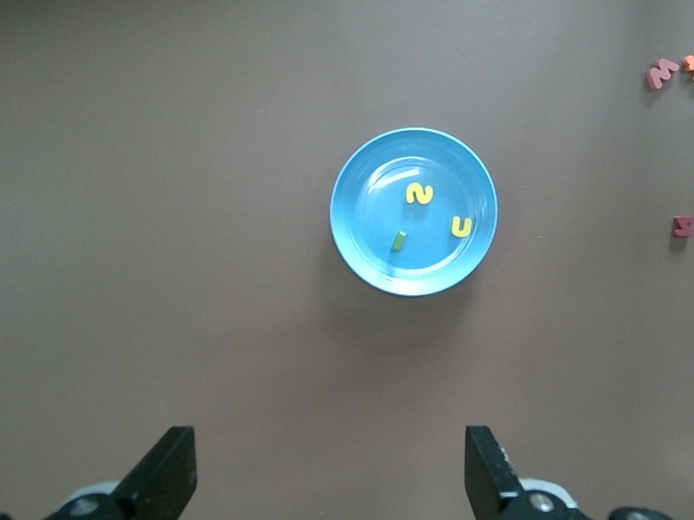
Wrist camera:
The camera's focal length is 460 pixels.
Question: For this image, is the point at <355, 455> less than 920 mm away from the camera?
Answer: yep

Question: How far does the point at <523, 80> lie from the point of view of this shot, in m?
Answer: about 0.542 m

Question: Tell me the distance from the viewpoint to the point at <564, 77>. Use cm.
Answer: about 54.1 cm

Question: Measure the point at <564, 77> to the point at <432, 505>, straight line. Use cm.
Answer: about 57.0 cm

